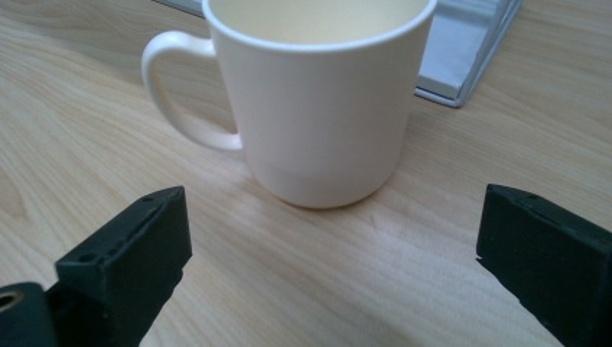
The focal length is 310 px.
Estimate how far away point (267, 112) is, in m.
0.11
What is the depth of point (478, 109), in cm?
19.5
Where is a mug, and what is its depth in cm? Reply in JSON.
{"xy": [318, 109], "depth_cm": 10.7}
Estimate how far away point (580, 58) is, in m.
0.22
